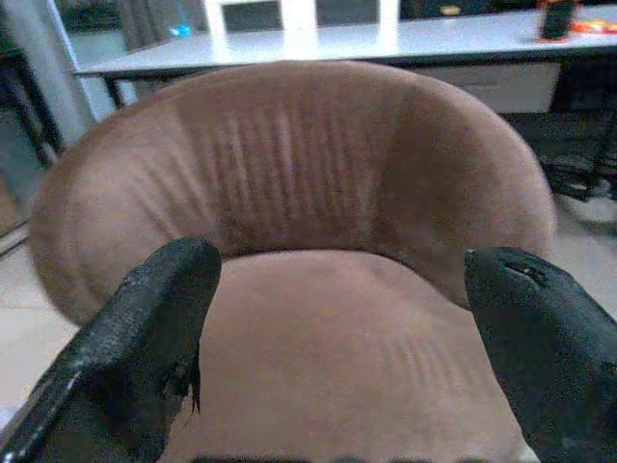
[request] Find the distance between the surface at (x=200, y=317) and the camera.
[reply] Roughly 3.5 inches.
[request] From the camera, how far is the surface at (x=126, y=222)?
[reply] About 26.5 inches.
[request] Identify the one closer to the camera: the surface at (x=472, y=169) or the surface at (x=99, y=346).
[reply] The surface at (x=99, y=346), I think.
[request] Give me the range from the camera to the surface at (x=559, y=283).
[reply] It's roughly 3.0 inches from the lens.
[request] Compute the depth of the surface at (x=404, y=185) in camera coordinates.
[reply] Its depth is about 27.9 inches.
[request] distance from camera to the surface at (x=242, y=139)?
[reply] The surface at (x=242, y=139) sits about 30.0 inches away.
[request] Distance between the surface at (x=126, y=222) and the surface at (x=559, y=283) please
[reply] I'd say 27.5 inches.
